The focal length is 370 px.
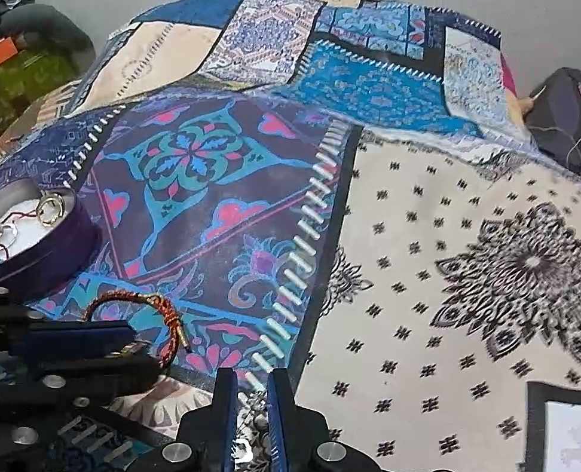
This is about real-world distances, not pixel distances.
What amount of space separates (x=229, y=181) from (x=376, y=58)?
1.522 feet

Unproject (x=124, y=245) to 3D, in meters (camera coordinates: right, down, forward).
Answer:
(-0.101, 0.004, 0.211)

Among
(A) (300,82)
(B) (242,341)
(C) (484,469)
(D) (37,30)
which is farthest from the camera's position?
(D) (37,30)

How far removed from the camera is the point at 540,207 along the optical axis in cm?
17.3

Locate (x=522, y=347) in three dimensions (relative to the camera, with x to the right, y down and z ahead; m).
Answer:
(0.087, 0.036, 0.111)

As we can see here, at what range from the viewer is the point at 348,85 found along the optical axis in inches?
20.32

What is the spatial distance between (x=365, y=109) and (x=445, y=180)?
261 mm

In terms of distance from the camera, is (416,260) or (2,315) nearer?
(2,315)

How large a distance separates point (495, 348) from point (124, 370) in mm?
143

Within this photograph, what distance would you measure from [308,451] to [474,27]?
743 mm

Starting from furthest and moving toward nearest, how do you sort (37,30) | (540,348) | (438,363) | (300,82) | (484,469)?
(37,30), (300,82), (438,363), (540,348), (484,469)

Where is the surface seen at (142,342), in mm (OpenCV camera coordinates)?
(-73, 52, 167)

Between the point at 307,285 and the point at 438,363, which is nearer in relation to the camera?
the point at 438,363

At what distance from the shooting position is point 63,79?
4.795 ft

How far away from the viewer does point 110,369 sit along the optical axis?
12.1cm

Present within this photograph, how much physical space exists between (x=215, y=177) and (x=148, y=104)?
0.140 meters

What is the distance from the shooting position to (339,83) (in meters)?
0.515

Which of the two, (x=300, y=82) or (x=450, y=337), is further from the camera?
(x=300, y=82)

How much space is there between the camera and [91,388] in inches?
4.35

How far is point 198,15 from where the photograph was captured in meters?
0.630

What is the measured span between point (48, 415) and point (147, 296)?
101mm

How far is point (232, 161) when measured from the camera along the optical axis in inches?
9.21

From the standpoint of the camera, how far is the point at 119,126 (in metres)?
0.284
